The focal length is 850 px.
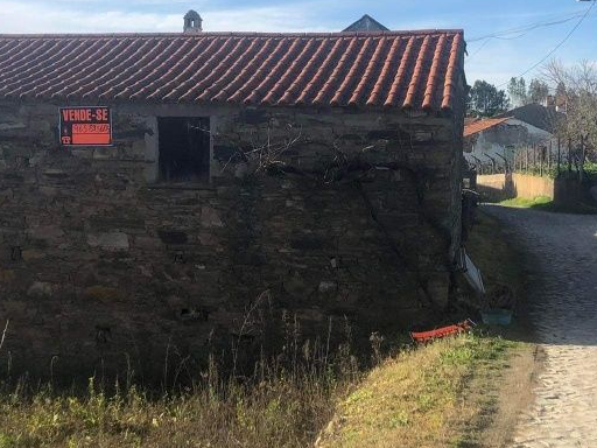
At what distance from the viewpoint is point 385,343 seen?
409 inches

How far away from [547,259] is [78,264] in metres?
9.07

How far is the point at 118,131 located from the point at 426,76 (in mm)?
4098

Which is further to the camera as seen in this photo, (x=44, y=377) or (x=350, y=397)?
(x=44, y=377)

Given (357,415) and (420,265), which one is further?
(420,265)

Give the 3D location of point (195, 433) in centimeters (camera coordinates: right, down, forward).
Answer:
(-98, 197, 810)

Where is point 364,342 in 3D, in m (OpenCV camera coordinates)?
(0.80, 1.44, 10.65)

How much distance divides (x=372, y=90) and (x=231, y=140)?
1.90m

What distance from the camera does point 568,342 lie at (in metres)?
9.92

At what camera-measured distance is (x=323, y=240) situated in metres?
10.8

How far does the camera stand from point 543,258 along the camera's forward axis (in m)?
16.4

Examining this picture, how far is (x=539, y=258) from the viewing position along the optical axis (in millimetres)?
16405

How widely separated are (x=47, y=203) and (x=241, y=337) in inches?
124

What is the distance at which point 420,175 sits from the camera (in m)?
10.4

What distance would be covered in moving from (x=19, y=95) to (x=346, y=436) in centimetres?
665

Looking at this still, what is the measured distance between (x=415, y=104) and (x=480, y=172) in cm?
3045

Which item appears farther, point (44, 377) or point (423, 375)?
point (44, 377)

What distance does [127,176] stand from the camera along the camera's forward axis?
11007mm

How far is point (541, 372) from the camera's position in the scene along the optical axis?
27.9 ft

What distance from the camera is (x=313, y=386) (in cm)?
884

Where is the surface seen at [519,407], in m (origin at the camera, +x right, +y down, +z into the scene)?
(1.81, 1.51, 7.32)
